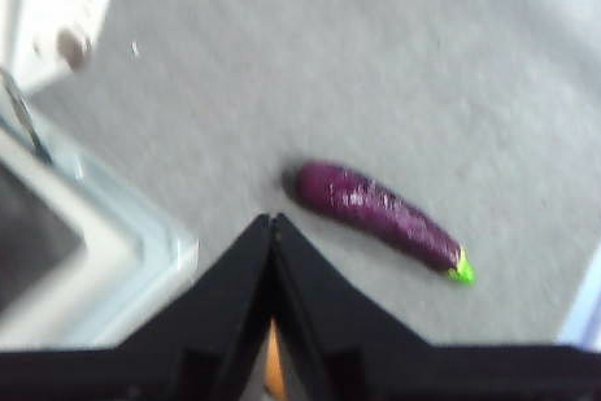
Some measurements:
From this vantage point, how far off is the eggplant at [334, 191]? about 43.2 cm
Please report the left/right offset of the eggplant at [334, 191] from the gripper. right by 4.5 cm
